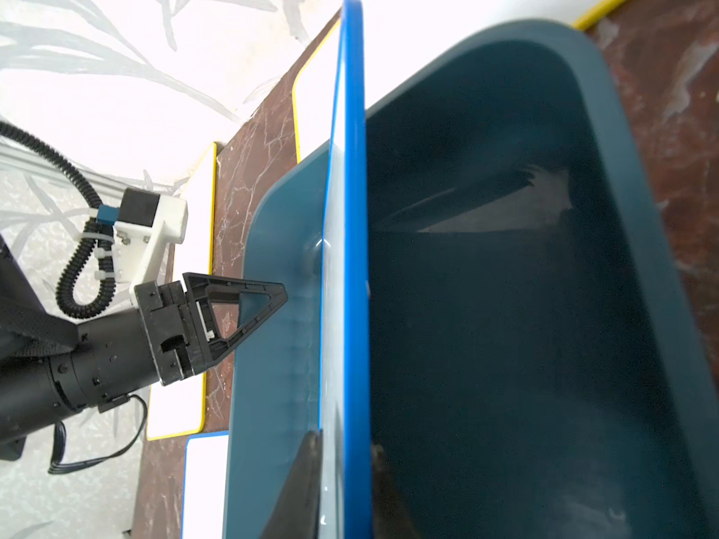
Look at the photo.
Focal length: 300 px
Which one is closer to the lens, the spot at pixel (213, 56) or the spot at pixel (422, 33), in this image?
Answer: the spot at pixel (422, 33)
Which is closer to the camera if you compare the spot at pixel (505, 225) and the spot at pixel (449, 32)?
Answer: the spot at pixel (505, 225)
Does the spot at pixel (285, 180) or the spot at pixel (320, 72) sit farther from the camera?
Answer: the spot at pixel (320, 72)
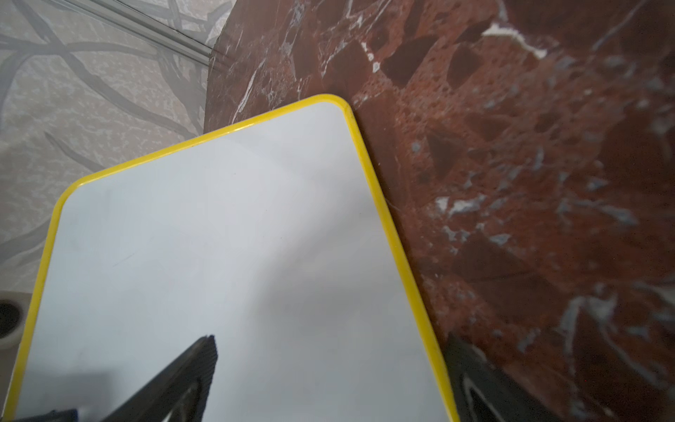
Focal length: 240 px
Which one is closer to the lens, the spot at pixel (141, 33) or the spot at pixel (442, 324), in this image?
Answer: the spot at pixel (442, 324)
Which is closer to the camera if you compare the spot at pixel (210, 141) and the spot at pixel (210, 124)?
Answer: the spot at pixel (210, 141)
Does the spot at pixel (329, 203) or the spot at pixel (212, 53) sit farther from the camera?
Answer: the spot at pixel (212, 53)
